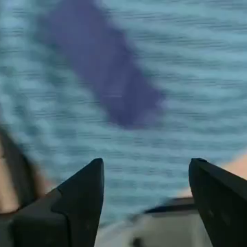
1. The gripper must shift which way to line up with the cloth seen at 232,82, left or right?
right
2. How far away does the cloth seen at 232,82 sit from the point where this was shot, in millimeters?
184 millimeters
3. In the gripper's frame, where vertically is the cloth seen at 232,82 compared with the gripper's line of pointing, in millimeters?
up: 27 millimeters
